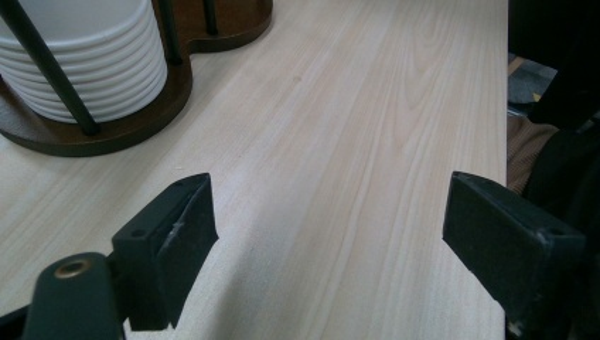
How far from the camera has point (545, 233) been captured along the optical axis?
0.204 feet

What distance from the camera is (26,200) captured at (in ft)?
0.46

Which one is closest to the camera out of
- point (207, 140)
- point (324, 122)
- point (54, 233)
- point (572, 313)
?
point (572, 313)

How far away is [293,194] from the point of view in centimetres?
16.5

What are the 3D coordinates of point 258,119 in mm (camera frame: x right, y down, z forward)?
(-26, -31, 187)

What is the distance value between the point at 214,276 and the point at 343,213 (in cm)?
7.1

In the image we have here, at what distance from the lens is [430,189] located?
0.18 meters

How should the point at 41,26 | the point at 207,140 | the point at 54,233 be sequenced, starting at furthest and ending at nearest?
the point at 207,140 > the point at 54,233 > the point at 41,26

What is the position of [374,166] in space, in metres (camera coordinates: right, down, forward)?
(0.044, -0.002, 0.183)

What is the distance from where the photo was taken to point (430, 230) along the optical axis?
0.17 meters

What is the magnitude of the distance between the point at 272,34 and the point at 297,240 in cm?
16.1

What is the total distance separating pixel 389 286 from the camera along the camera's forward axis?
147 millimetres

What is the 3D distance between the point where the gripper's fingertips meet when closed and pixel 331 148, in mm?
76

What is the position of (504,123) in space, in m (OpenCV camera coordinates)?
(0.150, -0.034, 0.224)

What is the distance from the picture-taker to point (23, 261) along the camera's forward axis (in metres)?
0.13

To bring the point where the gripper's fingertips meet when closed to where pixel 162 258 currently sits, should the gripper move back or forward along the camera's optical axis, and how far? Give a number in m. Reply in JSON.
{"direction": "back", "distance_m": 0.049}

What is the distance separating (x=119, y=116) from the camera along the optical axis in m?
0.16

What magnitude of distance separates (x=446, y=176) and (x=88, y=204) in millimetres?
196

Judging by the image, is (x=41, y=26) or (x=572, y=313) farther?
(x=41, y=26)

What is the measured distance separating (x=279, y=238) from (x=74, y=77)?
0.379 feet

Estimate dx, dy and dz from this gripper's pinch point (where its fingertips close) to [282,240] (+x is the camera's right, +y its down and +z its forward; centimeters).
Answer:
(-1.8, 2.7, 3.7)

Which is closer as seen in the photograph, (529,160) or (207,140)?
(207,140)

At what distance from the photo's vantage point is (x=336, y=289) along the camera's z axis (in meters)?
0.14

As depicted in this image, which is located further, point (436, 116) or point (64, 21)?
point (436, 116)

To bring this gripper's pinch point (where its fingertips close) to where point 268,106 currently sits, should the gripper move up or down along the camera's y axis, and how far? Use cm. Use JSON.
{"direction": "up", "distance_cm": 4.7}

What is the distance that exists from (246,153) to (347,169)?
58 mm

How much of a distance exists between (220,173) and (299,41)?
0.423 ft
